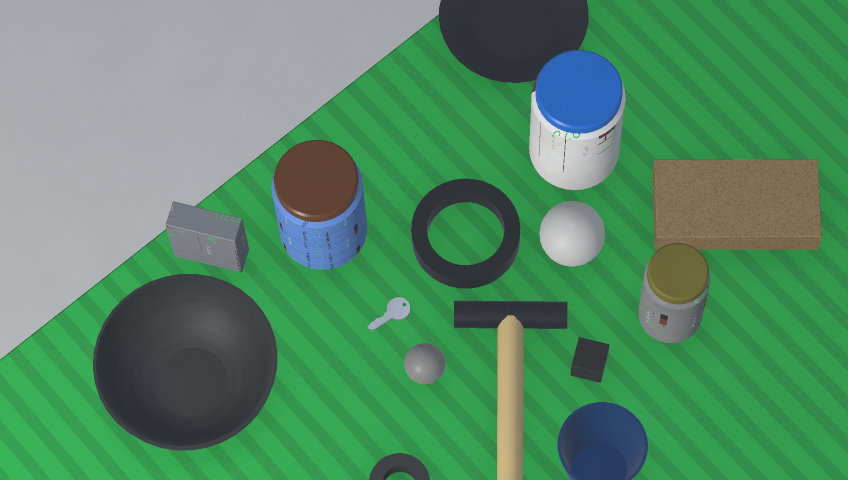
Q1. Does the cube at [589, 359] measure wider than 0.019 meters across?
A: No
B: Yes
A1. B: Yes

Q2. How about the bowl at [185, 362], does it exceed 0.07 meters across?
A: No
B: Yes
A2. B: Yes

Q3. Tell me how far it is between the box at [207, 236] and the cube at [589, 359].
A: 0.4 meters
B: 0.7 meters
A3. A: 0.4 meters

